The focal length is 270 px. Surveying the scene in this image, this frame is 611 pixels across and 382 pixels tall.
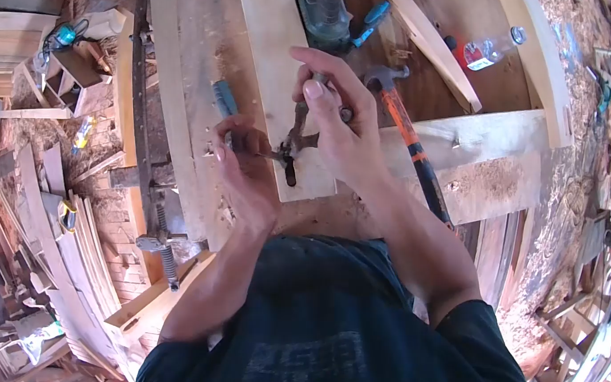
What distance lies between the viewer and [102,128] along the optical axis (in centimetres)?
83.5

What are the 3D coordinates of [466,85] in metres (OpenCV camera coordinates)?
(0.328, -0.196, 0.442)

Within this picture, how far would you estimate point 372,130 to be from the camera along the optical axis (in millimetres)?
235

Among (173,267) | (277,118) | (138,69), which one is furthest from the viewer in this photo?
(173,267)

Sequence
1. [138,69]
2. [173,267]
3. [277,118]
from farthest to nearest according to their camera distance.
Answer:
[173,267] > [138,69] > [277,118]

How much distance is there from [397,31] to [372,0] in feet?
0.270

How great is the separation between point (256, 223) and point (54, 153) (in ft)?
3.917

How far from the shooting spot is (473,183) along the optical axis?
52.1 cm

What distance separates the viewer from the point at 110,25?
0.701m

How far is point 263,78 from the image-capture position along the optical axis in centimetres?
39.5

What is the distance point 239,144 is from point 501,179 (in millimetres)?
588

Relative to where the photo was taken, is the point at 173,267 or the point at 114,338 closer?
the point at 173,267

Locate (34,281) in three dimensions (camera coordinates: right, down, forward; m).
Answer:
(-1.501, 0.565, 0.906)

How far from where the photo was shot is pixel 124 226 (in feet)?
2.954

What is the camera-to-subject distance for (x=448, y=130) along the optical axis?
45.1cm

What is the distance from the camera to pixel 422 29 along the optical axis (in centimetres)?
42.7

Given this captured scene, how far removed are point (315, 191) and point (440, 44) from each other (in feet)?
1.230

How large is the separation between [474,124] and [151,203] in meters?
0.689

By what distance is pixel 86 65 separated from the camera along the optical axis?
72.6 cm

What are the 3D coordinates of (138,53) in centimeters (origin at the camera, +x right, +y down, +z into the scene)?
(-36.5, -31.3, 47.1)

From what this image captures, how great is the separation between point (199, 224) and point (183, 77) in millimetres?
315

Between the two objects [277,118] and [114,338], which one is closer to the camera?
[277,118]
